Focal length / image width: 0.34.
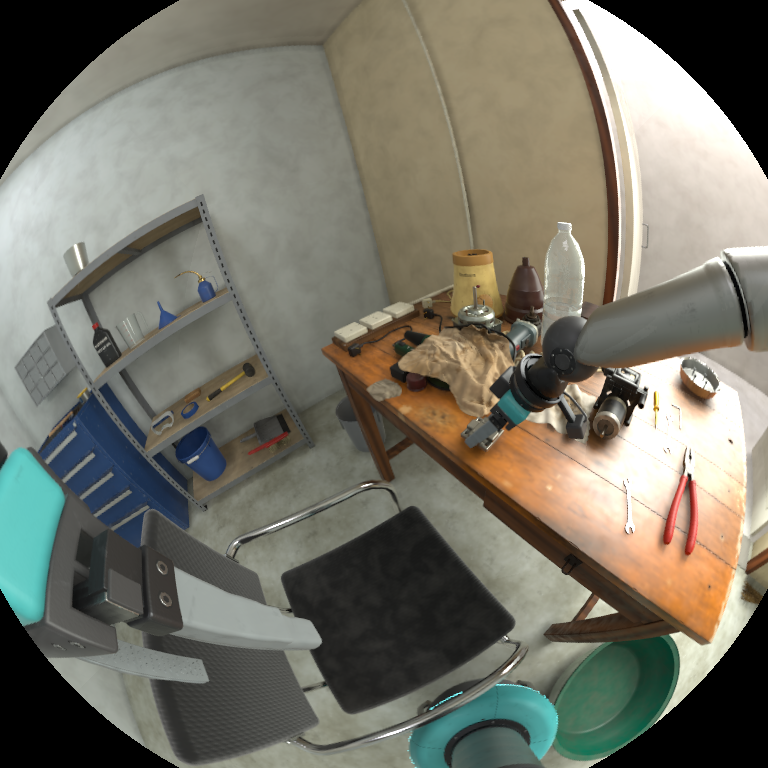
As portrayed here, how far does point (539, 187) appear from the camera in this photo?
0.635m

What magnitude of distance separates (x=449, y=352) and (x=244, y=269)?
1.326 m

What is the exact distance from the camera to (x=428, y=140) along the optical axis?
84.0 cm

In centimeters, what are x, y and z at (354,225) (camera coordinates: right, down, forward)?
(-19.6, -105.3, 151.7)

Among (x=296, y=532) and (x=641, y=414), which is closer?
(x=641, y=414)

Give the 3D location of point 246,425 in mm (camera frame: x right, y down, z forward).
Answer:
(-969, 293, 1660)

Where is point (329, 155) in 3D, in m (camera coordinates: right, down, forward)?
(-0.345, -1.448, 1.191)

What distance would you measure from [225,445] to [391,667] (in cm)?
171.0

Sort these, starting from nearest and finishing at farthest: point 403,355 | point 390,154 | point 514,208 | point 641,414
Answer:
point 641,414, point 403,355, point 514,208, point 390,154

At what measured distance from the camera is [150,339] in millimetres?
814

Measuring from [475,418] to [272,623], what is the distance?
47.0 centimetres

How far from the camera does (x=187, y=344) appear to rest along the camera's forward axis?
4.046 ft

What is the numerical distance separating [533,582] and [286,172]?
2.368m

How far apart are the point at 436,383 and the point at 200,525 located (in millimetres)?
1642

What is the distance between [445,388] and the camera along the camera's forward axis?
55.9 cm

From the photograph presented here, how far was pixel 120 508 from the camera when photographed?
839mm

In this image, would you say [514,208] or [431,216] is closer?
[514,208]

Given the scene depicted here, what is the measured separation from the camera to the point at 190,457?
116.5 centimetres

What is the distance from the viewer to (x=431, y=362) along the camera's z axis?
552mm

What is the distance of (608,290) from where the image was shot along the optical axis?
629mm

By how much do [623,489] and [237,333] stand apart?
1764 mm

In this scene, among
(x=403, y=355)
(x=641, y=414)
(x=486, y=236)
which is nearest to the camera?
(x=641, y=414)
